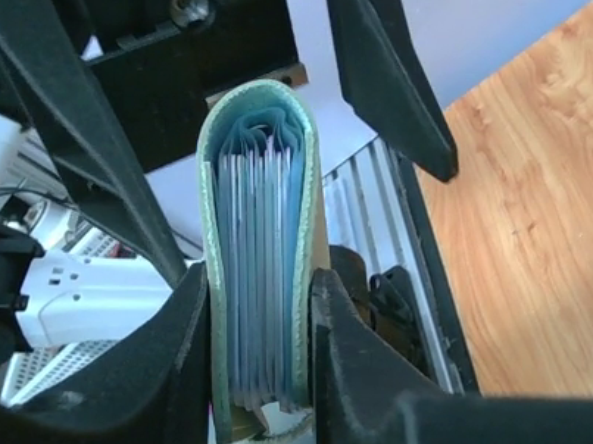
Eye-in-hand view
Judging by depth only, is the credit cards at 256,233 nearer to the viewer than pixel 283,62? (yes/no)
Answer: yes
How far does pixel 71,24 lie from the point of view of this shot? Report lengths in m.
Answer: Roughly 0.197 meters.
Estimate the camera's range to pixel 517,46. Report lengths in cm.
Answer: About 69.3 centimeters from the camera.
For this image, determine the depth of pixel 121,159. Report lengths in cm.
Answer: Close to 18.5 centimeters.
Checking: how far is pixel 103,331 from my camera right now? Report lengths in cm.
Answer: The depth is 47.4 centimeters.
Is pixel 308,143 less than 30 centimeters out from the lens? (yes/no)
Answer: yes
